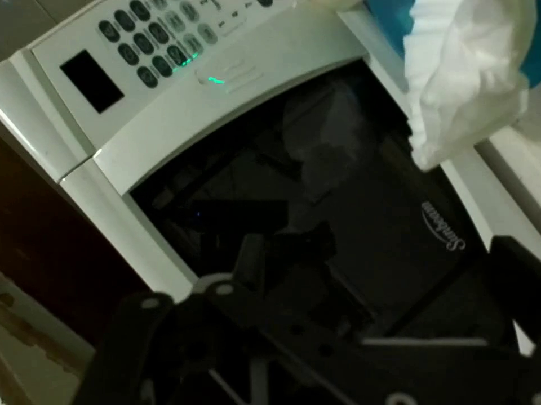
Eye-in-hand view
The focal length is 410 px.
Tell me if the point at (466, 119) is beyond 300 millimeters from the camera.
No
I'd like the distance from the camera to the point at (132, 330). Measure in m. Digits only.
0.098
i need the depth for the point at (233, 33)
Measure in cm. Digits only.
28.0
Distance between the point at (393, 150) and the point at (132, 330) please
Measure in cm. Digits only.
24.3
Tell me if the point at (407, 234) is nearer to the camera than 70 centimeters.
Yes
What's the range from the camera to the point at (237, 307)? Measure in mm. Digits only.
106
